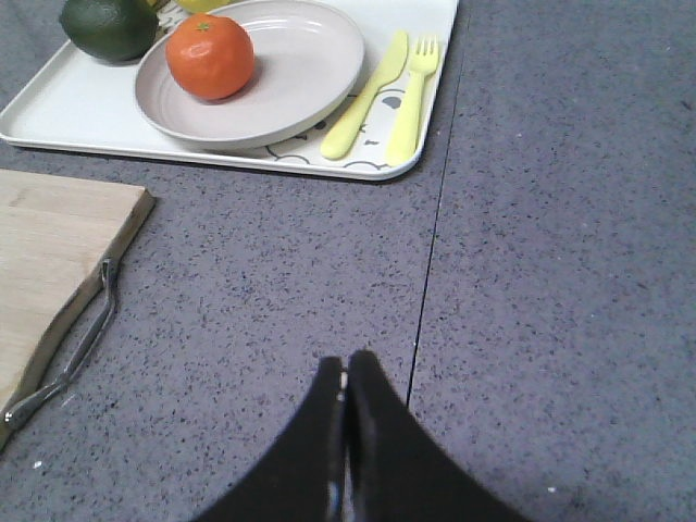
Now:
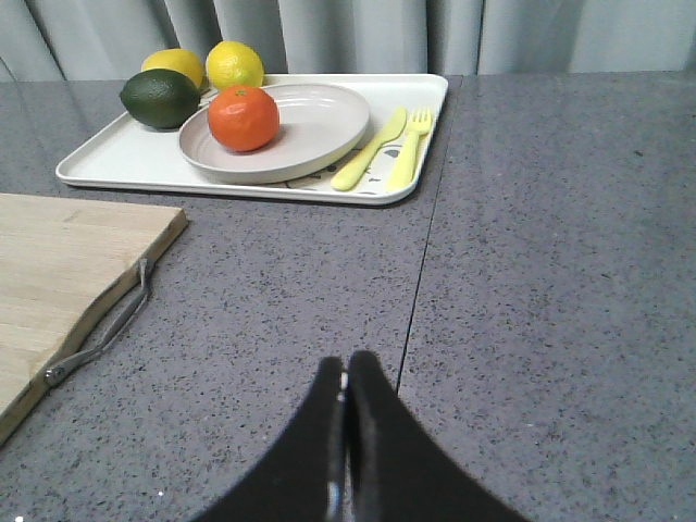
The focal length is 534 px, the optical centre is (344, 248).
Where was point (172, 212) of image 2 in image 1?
[134, 194]
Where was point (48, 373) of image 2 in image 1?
[8, 417]
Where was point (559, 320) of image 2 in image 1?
[587, 348]
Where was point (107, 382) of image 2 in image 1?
[76, 422]
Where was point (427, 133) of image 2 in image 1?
[434, 72]
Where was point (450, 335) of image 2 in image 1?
[462, 366]
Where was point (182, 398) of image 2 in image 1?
[161, 446]
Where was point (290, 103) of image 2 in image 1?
[267, 26]
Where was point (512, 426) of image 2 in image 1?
[532, 495]
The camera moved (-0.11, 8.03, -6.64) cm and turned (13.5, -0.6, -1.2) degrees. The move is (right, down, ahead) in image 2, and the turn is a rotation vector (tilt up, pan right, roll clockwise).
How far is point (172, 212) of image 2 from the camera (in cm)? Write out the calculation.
Match in image 1: (134, 194)
Lens distortion: small
With the camera's turn undone = (134, 194) rotated by (-13.5, 0.6, 1.2) degrees = (140, 316)
Disparity in y = 316 - 212 = 104 px
Pixels from centre = 316 - 248 = 68 px
Depth = (focal length × move down - pixels from centre × move ahead) / disparity = (534 × 8.03 - 68 × (-6.64)) / 104 = (4288.02 - (-451.52)) / 104 = 4739.54 / 104 = 45.6 cm
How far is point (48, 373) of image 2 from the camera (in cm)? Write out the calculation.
Match in image 1: (8, 417)
Lens distortion: small
With the camera's turn undone = (8, 417) rotated by (-13.5, 0.6, 1.2) degrees = (-26, 560)
Disparity in y = 560 - 373 = 187 px
Pixels from centre = 560 - 248 = 312 px
Depth = (focal length × move down - pixels from centre × move ahead) / disparity = (534 × 8.03 - 312 × (-6.64)) / 187 = (4288.02 - (-2071.68)) / 187 = 6359.7 / 187 = 34.0 cm
